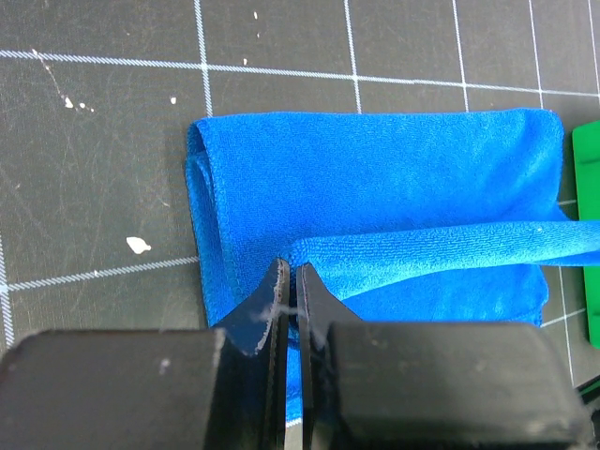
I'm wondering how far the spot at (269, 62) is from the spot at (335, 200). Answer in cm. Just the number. 9
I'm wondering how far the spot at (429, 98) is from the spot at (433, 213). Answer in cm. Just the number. 9
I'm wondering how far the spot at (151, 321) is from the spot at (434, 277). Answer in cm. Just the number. 19
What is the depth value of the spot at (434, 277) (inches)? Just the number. 11
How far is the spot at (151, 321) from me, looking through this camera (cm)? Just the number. 19
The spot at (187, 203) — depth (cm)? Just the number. 20
